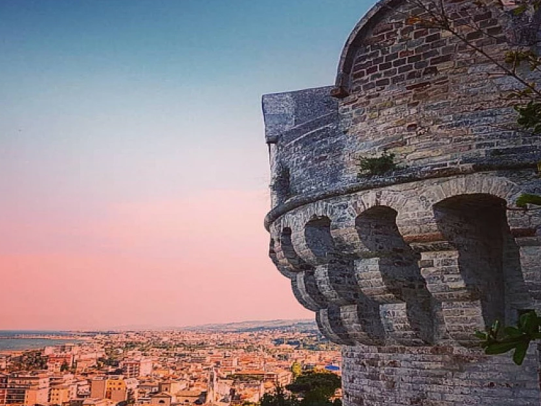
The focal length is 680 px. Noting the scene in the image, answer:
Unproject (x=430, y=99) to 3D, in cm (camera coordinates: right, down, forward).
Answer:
(154, -100, 650)

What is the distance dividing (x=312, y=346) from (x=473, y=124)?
46289 millimetres

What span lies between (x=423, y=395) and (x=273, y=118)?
15.1 ft

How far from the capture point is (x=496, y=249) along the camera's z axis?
21.8 feet

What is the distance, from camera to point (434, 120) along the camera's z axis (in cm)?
643

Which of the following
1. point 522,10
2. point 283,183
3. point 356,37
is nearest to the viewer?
point 522,10

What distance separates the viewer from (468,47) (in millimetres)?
6373

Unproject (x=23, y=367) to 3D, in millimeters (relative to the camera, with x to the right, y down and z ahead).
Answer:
(-9590, 6383, 26709)

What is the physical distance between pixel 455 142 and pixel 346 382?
336 centimetres

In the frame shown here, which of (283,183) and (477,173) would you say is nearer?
(477,173)

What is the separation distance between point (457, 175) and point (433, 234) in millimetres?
571

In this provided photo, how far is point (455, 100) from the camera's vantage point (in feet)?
20.8

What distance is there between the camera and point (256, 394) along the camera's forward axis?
110 feet

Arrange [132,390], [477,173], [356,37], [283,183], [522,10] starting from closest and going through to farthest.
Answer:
[522,10] < [477,173] < [356,37] < [283,183] < [132,390]

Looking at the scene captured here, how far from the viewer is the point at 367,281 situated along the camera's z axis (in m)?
6.88

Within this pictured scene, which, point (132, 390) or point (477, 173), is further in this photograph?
point (132, 390)

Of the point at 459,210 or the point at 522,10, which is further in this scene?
the point at 459,210

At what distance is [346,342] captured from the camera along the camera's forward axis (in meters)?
7.86

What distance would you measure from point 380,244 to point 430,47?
1996 millimetres

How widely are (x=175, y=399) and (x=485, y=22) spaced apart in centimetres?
2962

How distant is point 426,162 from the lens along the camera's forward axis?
6.35 m

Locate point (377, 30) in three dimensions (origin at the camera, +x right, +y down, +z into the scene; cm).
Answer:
(113, -182, 711)

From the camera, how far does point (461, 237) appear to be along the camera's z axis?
624cm
